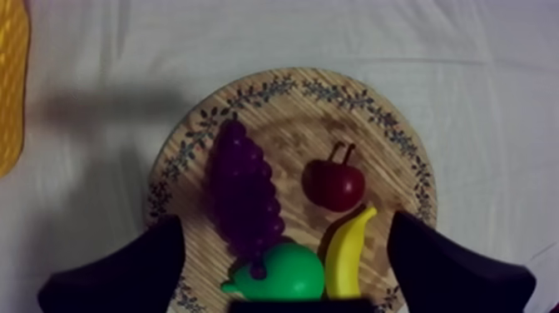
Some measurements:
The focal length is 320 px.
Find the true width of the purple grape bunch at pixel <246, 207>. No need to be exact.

53 mm

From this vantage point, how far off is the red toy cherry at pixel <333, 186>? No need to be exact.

295 mm

